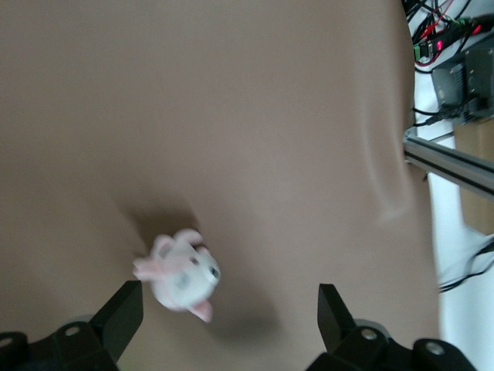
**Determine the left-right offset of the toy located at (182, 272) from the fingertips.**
Left 10.2cm

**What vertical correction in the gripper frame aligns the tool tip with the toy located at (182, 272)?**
Down 10.6cm

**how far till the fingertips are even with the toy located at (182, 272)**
32.6cm

